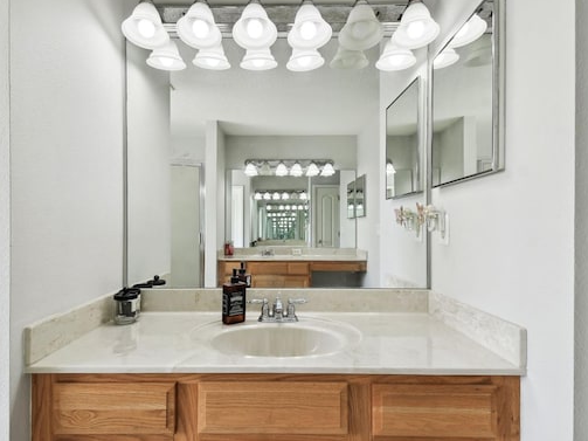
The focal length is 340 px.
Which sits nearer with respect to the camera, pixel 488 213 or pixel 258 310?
pixel 488 213

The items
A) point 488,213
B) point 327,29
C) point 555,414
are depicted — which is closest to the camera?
point 555,414

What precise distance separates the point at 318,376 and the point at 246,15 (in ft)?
4.39

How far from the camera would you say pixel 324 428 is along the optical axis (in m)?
0.93

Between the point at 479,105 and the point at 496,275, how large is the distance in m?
0.54

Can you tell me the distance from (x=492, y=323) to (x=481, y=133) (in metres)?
0.58

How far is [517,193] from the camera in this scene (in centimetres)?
96

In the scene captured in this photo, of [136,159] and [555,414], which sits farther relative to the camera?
[136,159]

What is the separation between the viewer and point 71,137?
1.08 metres

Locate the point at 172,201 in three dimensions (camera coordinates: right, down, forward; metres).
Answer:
(-0.57, -0.09, 1.56)

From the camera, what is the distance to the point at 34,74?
0.93 meters

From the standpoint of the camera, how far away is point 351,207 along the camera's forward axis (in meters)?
1.64

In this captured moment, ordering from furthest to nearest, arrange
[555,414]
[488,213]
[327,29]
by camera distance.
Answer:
1. [327,29]
2. [488,213]
3. [555,414]

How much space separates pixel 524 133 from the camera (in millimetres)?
948

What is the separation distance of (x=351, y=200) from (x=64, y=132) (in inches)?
46.1

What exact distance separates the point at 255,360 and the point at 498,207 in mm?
832

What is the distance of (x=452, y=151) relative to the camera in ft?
4.31

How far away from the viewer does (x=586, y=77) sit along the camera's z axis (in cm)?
78

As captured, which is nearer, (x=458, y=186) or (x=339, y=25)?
(x=458, y=186)

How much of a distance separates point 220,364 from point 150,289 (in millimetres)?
701

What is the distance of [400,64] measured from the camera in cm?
151

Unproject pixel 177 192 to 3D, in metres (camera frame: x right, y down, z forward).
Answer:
(-0.54, -0.13, 1.56)

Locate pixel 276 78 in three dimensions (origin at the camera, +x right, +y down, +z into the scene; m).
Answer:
(-0.08, -0.64, 1.56)
